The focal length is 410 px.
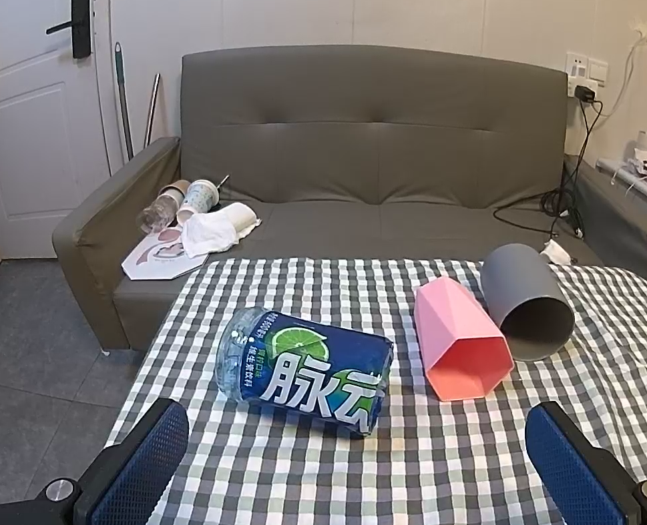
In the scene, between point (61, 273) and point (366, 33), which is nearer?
point (366, 33)

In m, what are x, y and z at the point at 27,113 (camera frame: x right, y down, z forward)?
(-1.167, -0.595, 1.224)

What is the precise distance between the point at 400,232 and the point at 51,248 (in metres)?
1.47

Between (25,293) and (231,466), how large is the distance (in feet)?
5.20

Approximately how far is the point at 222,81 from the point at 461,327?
3.485ft

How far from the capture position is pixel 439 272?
448 mm

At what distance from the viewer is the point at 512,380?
30.4 cm

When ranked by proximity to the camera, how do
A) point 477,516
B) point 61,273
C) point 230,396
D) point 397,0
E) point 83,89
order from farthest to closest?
point 61,273 → point 83,89 → point 397,0 → point 230,396 → point 477,516

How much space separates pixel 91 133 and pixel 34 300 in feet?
2.19

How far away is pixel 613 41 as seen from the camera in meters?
0.98

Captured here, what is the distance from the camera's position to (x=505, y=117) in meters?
1.06

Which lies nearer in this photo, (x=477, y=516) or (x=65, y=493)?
(x=65, y=493)

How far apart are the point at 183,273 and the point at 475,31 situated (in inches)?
41.97

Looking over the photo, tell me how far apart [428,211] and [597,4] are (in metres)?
0.95

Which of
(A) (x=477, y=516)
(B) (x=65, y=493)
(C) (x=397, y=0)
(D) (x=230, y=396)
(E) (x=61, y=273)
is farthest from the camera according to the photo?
(E) (x=61, y=273)

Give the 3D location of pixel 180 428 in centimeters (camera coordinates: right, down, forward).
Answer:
(-4.0, 4.5, 10.2)

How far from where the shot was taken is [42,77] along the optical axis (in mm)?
1154

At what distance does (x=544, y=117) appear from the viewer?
41.11 inches

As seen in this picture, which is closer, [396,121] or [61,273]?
[396,121]

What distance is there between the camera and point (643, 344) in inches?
12.78

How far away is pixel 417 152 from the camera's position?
111.2 cm

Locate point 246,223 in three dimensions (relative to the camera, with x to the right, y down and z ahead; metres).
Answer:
(-0.188, -0.095, 0.991)

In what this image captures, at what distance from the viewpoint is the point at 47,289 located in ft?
4.45
